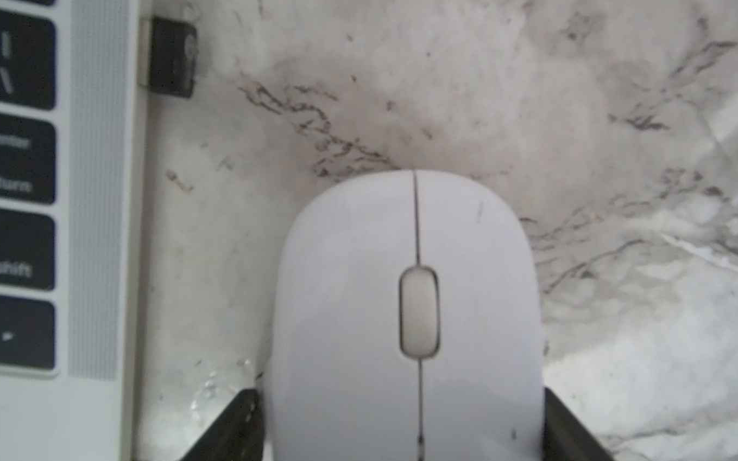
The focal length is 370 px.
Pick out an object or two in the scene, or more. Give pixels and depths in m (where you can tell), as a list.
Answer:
- laptop [98, 164]: 0.080 m
- white mouse [351, 334]
- marble tabletop [594, 51]: 0.086 m

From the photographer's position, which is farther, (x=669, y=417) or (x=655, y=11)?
(x=669, y=417)

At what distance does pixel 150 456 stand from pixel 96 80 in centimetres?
9.2

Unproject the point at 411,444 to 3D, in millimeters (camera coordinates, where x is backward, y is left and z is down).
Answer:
(-73, -9, 39)

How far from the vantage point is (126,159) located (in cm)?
8.0

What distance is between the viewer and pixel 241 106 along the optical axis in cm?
8.5

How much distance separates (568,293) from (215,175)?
0.10 m

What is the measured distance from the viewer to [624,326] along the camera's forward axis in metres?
0.10

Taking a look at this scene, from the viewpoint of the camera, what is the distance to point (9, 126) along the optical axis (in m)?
0.08

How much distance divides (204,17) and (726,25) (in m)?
0.13

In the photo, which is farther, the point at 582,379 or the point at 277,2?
the point at 582,379

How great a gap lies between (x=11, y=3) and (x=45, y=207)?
0.125 ft

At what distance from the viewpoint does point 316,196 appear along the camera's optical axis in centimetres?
9.1

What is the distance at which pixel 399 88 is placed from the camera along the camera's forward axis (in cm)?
8.6

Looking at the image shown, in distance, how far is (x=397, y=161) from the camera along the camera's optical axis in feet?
0.30

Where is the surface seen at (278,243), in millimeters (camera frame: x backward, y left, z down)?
(-94, 23, 3)

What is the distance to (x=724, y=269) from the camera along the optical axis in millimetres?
103
